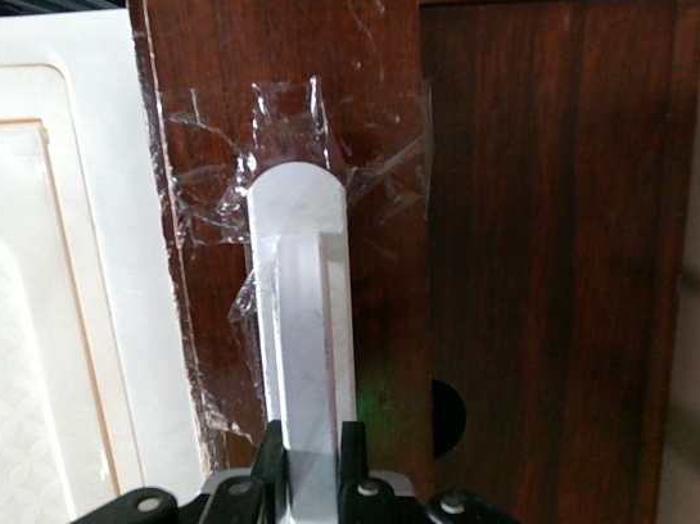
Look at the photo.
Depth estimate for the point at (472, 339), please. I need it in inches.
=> around 8.1 in
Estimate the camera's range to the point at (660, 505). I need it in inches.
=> around 9.3 in
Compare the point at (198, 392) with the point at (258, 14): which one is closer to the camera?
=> the point at (258, 14)
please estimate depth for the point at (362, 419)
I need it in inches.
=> around 7.0 in
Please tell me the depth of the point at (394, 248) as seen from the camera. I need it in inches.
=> around 6.4 in
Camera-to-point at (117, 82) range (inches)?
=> around 7.2 in
